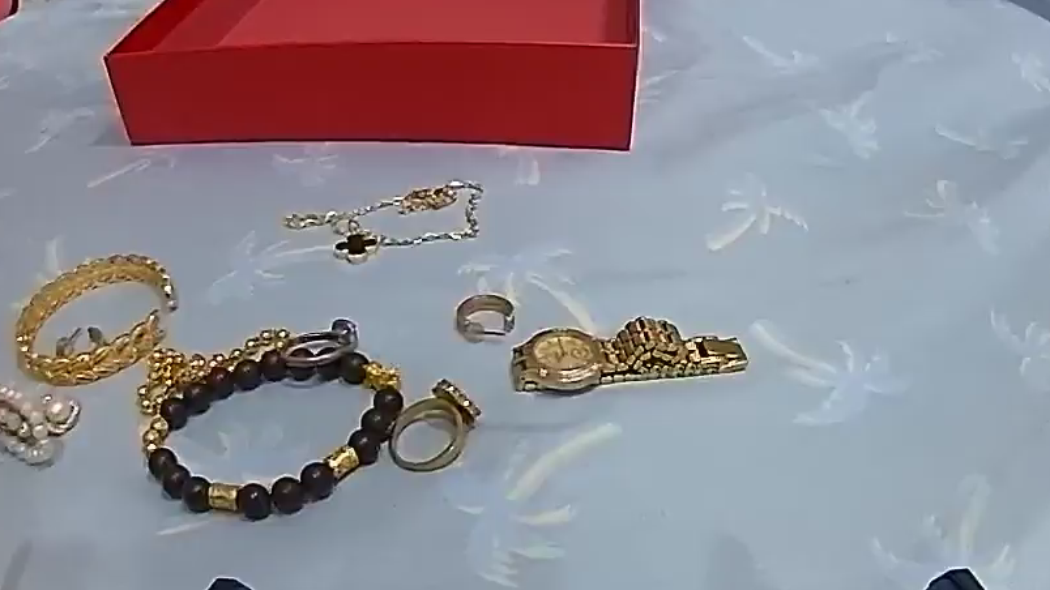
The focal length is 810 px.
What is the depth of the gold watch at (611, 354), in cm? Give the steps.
Real size: about 6.6 cm
Edge pixels: (511, 367), (735, 340)
Size in the image = sqrt((735 - 511)^2 + (367 - 340)^2) = 226 px
Distance = focal length * real size / size in the image = 810 * 6.6 / 226 = 23.7 cm
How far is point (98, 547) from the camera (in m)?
0.16
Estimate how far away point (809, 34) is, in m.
0.43
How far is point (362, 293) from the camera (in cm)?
24.7
